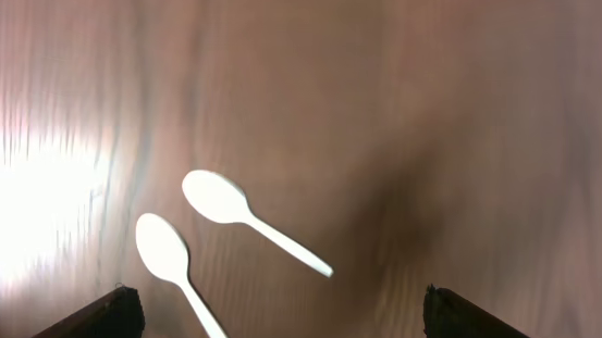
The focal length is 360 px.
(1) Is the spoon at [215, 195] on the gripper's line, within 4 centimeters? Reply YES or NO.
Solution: NO
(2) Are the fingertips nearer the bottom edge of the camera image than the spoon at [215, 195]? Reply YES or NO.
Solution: YES.
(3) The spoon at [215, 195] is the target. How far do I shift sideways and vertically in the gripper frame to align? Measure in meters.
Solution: The in-plane displacement from the gripper axis to the spoon at [215, 195] amounts to 0.059 meters to the left and 0.082 meters down.
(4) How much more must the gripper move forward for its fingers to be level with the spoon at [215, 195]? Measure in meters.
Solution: Looks like 0.218 meters.
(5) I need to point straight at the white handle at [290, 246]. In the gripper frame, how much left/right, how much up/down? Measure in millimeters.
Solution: You'd move 11 millimeters to the right and 135 millimeters down.
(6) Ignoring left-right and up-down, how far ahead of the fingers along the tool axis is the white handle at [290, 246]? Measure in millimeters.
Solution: About 213 millimeters, forward only.
